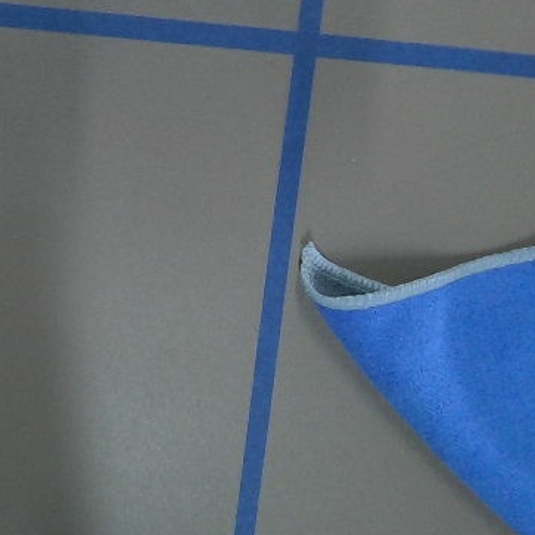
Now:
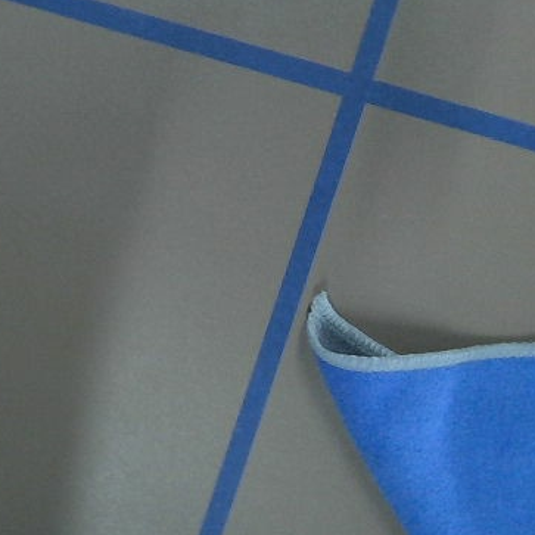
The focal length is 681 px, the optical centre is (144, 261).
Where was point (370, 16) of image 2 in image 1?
out of view
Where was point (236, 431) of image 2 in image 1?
[255, 385]
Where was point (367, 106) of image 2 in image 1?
[319, 60]
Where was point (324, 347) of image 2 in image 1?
[321, 293]
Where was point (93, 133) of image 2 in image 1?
[66, 135]
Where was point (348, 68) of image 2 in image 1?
[294, 27]
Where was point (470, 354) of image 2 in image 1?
[457, 272]
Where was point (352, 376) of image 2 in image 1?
[352, 315]
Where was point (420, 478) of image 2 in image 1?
[431, 395]
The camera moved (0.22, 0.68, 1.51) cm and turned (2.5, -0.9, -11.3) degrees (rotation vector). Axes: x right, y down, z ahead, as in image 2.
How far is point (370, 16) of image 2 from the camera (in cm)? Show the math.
Match in image 1: out of view, so can't triangulate
Estimated depth ≈ 28.6 cm
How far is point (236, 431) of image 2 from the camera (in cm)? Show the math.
Match in image 1: (255, 385)
Lens distortion: small
With the camera's turn undone = (255, 385) rotated by (-2.5, 0.9, 11.3) degrees = (237, 437)
Parallax in y = 437 - 431 = 6 px, too small to triangulate
Estimated depth ≈ 30.6 cm
